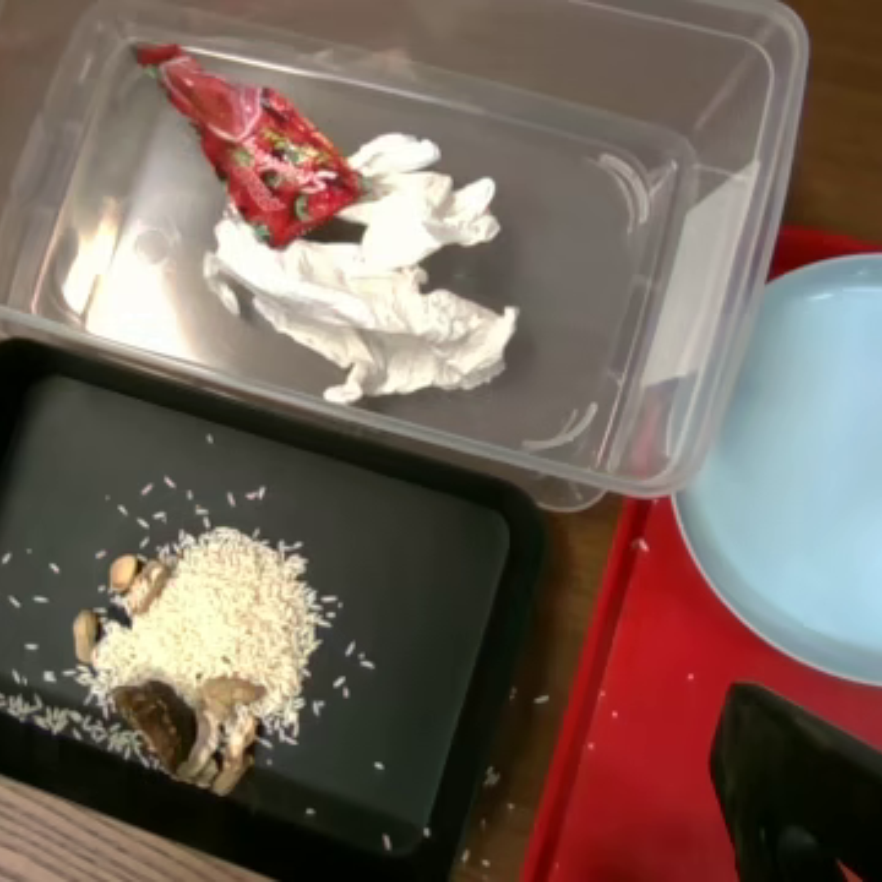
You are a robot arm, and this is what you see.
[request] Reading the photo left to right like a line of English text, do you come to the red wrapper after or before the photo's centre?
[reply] before
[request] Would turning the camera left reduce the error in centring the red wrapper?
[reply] yes
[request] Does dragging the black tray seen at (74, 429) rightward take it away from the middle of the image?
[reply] no
